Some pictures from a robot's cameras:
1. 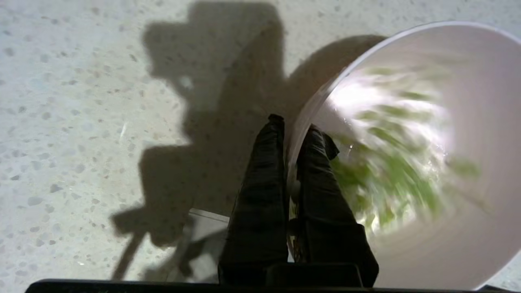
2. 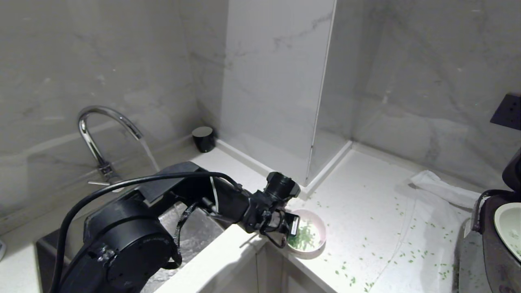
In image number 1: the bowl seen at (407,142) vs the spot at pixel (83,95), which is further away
the bowl seen at (407,142)
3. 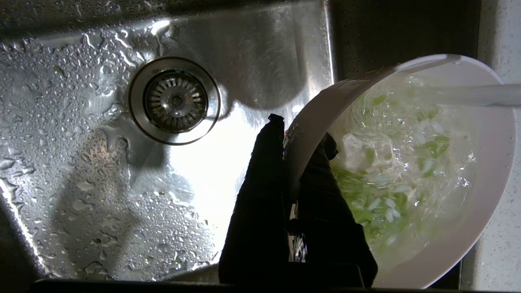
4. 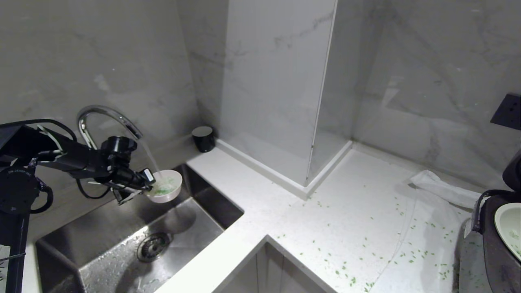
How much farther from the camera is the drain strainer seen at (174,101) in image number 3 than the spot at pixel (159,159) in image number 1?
21.2cm
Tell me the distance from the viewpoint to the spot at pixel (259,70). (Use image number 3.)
37.3cm
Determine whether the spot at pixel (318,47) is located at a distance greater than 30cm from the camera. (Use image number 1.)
no
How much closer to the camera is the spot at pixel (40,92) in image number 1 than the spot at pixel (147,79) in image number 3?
20.7cm
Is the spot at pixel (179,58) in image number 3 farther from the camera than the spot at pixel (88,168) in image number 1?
yes
